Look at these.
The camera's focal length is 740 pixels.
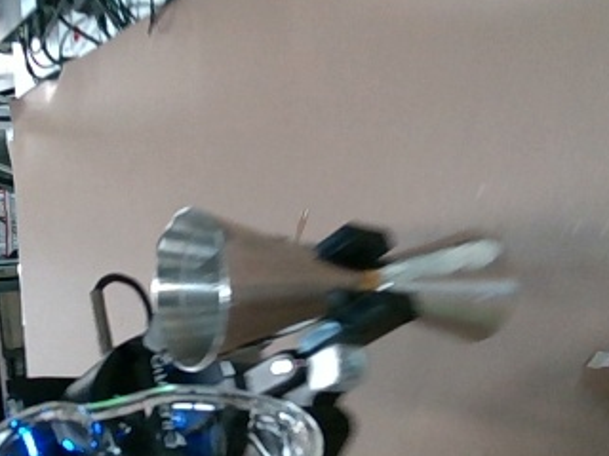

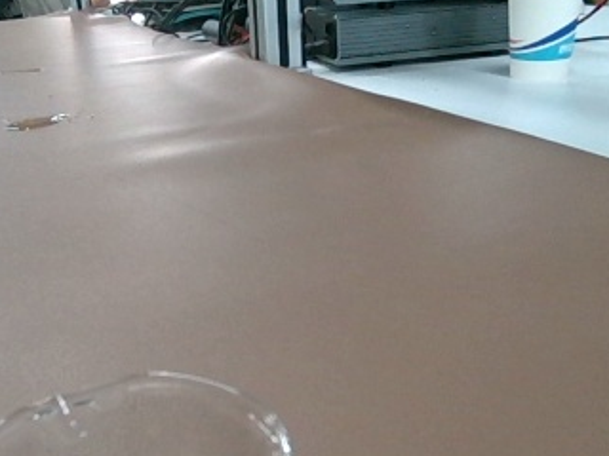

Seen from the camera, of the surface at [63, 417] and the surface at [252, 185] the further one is the surface at [252, 185].
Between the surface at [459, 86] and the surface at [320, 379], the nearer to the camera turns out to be the surface at [320, 379].
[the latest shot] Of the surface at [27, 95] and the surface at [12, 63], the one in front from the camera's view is the surface at [27, 95].
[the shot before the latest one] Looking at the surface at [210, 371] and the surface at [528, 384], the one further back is the surface at [528, 384].
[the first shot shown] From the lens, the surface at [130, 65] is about 86.4 cm away.
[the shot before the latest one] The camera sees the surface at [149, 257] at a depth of 84.8 cm.
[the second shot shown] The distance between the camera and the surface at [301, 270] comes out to 29.8 cm.
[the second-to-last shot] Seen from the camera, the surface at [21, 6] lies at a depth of 107.4 cm.
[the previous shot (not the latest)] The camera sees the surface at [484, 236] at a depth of 45.0 cm.
